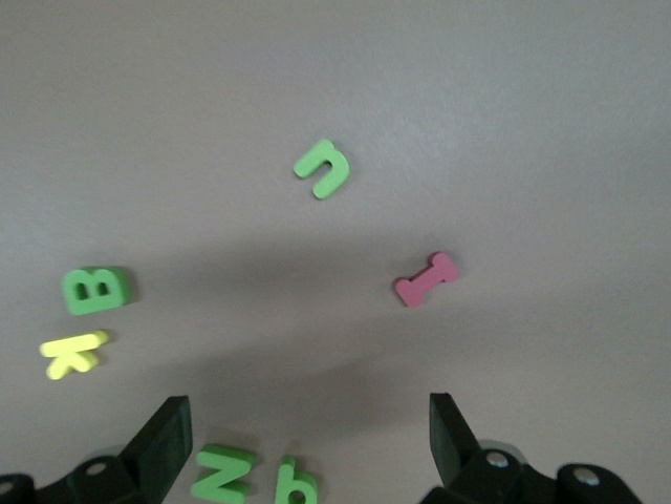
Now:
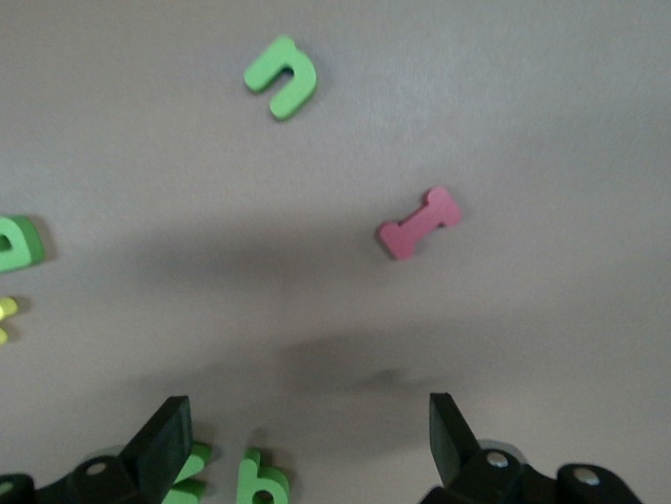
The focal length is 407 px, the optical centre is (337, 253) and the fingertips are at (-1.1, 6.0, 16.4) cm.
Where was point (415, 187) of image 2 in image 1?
[423, 252]
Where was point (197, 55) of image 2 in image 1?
[258, 148]
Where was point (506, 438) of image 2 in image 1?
[505, 436]
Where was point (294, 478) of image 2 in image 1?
[322, 481]
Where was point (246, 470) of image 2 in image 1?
[284, 474]
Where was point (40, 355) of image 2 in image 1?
[122, 376]
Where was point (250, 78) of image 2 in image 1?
[298, 167]
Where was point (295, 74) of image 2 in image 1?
[332, 165]
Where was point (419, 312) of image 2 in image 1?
[425, 347]
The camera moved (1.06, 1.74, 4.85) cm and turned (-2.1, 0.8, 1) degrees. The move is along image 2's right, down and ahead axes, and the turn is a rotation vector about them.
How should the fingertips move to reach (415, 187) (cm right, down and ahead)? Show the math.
Match in image 1: (423, 252)
Lens distortion: small
Corrected for the turn = (423, 252) rotated by (2.1, -0.8, -1) degrees = (417, 236)
Disparity in y = 236 - 187 = 49 px
Pixels from centre = 236 - 253 = -17 px
Depth = (focal length * move down - pixels from centre * move ahead) / disparity = (407 * 1.74 - (-17) * 4.85) / 49 = (708.18 - (-82.45)) / 49 = 790.63 / 49 = 16.1 cm
Right of the camera = (x - centre x) * depth / focal length = (415 - 337) * 16.1 / 407 = 3.1 cm
Down from the camera = (y - centre y) * depth / focal length = (187 - 253) * 16.1 / 407 = -2.6 cm
From the fingertips = (right, down, depth) - fingertips = (3.1, -2.6, 16.1) - (-1.1, 6.0, 16.4) = (4.2, -8.6, -0.3) cm
Between the fingers? no
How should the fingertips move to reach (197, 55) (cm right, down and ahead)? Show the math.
Match in image 1: (258, 148)
Lens distortion: small
Corrected for the turn = (258, 148) rotated by (2.1, -0.8, -1) degrees = (249, 133)
Disparity in y = 133 - 55 = 78 px
Pixels from centre = 133 - 253 = -120 px
Depth = (focal length * move down - pixels from centre * move ahead) / disparity = (407 * 1.74 - (-120) * 4.85) / 78 = (708.18 - (-582)) / 78 = 1290.18 / 78 = 16.5 cm
Right of the camera = (x - centre x) * depth / focal length = (197 - 337) * 16.5 / 407 = -5.7 cm
Down from the camera = (y - centre y) * depth / focal length = (55 - 253) * 16.5 / 407 = -8.0 cm
From the fingertips = (right, down, depth) - fingertips = (-5.7, -8.0, 16.5) - (-1.1, 6.0, 16.4) = (-4.6, -14.0, 0.1) cm
Between the fingers? no
